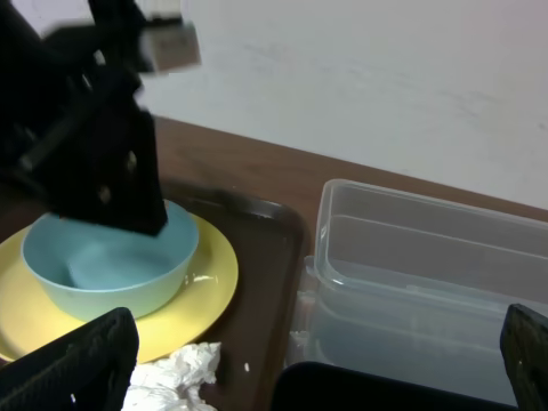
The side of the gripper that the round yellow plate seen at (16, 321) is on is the left.
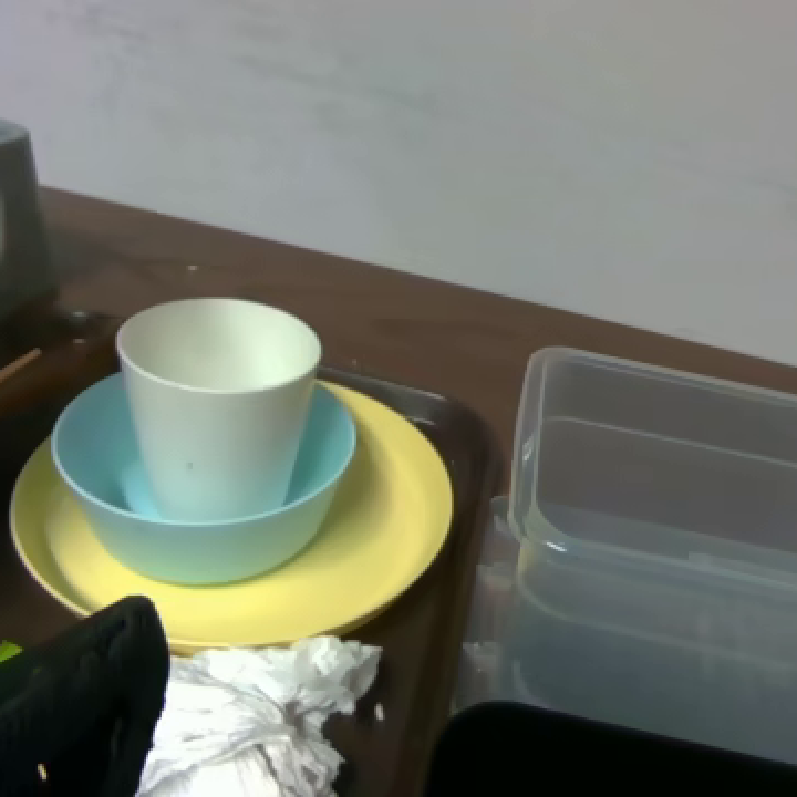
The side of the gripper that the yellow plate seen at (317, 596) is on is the left.
